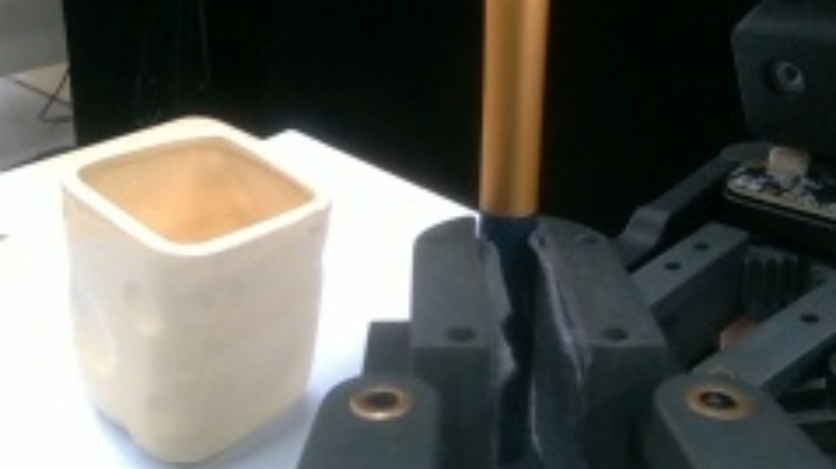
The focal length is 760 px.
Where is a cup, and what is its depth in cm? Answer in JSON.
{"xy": [208, 365], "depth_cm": 28.3}
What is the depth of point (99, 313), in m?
0.287
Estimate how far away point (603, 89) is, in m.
1.066
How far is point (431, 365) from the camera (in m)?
0.077
